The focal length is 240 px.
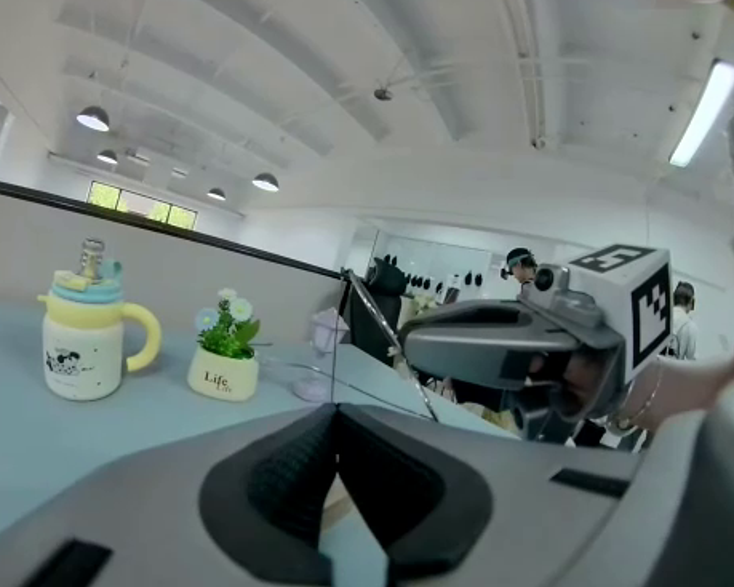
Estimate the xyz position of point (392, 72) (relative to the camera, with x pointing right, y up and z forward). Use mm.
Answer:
(386, 2582, 2242)

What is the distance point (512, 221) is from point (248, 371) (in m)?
3.64

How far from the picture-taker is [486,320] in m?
0.17

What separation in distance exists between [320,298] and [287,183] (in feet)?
16.56

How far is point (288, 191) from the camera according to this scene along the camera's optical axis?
5.10 meters

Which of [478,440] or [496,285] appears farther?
[496,285]

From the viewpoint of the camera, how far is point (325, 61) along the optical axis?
240.2cm

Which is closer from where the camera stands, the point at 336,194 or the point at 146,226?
the point at 146,226

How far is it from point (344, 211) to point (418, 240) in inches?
77.94

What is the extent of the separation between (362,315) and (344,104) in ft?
11.86

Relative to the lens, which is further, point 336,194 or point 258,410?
point 336,194

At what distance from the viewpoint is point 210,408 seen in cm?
31.0

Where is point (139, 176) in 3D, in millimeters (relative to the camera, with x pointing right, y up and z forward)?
(-4996, 2645, 3638)

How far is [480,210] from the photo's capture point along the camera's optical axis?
3295mm

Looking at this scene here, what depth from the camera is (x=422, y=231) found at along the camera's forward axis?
513.5 centimetres

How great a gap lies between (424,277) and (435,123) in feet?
10.47

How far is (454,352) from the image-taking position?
5.27 inches

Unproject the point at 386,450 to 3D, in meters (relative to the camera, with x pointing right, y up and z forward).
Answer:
(0.008, -0.052, 0.073)

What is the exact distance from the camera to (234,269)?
70.3 cm

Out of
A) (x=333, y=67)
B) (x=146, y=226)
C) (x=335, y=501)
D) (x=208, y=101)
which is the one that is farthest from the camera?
(x=208, y=101)

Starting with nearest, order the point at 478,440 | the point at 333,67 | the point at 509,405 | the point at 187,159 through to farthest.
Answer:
1. the point at 478,440
2. the point at 509,405
3. the point at 333,67
4. the point at 187,159

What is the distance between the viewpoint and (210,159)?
4.32 m

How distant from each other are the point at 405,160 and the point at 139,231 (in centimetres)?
427.0
